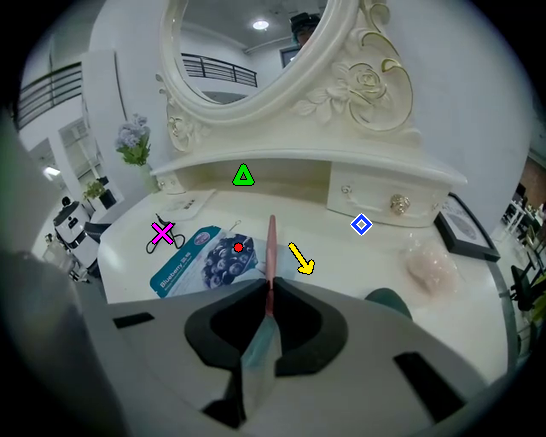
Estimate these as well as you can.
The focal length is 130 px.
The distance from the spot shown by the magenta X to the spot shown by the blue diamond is 32.1 cm.
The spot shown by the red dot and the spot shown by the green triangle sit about 25.2 cm from each other.
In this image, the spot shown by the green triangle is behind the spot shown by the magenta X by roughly 15.4 cm.
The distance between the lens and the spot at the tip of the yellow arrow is 11.9 cm.
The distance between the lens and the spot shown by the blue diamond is 15.6 cm.
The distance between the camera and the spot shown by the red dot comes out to 14.7 cm.
